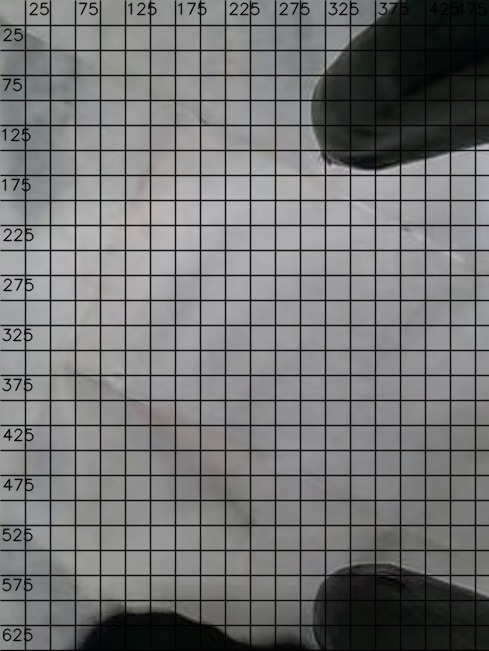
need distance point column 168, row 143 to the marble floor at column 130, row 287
About 0.142m
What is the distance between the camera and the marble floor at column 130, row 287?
About 0.698m
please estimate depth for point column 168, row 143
About 0.702m
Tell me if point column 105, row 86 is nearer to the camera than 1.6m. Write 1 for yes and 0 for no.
1
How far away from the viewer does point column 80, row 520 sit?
About 0.715m
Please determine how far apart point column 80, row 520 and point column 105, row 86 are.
About 0.424m
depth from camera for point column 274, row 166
About 0.675m
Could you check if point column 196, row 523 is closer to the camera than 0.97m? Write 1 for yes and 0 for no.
1
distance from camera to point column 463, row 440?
About 0.637m
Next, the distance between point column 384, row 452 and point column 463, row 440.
About 0.072m
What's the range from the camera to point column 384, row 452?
About 0.648m
